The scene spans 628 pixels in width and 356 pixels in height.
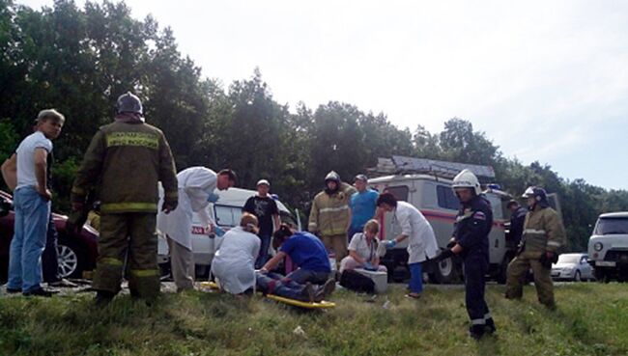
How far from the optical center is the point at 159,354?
5.32m

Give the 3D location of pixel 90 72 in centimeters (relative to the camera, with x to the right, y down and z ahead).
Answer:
(-1005, -473, 2989)

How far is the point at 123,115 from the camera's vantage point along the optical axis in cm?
631

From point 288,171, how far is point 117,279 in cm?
3072

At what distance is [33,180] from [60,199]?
57.1 ft

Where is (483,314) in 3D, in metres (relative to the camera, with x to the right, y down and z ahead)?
(1.96, 1.58, 7.70)

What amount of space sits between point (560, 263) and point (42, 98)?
898 inches

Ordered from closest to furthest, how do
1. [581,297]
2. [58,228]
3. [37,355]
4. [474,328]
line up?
[37,355] → [474,328] → [58,228] → [581,297]

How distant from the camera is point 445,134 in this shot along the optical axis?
65.1m

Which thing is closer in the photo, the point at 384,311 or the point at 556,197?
the point at 384,311

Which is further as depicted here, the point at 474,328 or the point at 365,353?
the point at 474,328

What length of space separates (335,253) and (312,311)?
11.3 feet

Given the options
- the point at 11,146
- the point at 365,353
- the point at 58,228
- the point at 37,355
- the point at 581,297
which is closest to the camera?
the point at 37,355

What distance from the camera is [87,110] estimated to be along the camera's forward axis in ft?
94.4

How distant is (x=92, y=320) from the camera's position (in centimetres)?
560

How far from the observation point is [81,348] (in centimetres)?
511

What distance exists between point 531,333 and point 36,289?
5811mm

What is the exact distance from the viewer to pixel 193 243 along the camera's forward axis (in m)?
12.6

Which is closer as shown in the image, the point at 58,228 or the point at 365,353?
the point at 365,353

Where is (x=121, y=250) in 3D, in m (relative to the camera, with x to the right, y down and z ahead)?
(-1.77, 0.66, 6.10)

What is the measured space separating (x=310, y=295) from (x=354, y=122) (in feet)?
117

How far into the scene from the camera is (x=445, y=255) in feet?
25.9

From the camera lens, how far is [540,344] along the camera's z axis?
25.9 ft
